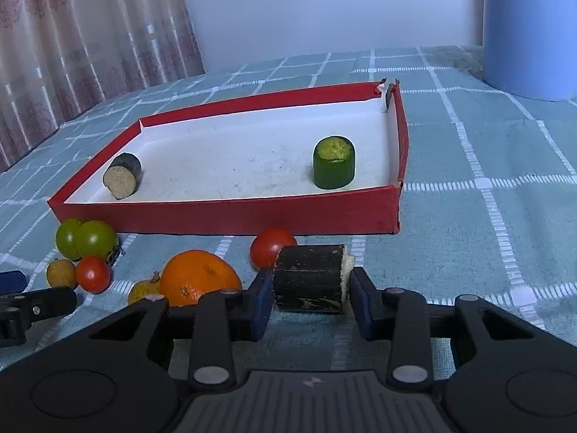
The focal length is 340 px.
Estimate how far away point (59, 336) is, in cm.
16.2
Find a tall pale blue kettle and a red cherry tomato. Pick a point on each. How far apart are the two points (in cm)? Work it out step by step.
Tall pale blue kettle: pixel (532, 34), depth: about 30.5 cm
Red cherry tomato: pixel (266, 247), depth: about 18.5 cm
Offset across the image: about 36.2 cm
Depth offset = 30.5 - 18.5 = 12.0 cm
Total distance = sqrt(offset across the image^2 + depth offset^2) = sqrt(36.2^2 + 12.0^2) = 38.1 cm
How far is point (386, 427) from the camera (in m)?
0.043
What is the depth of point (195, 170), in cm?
31.1
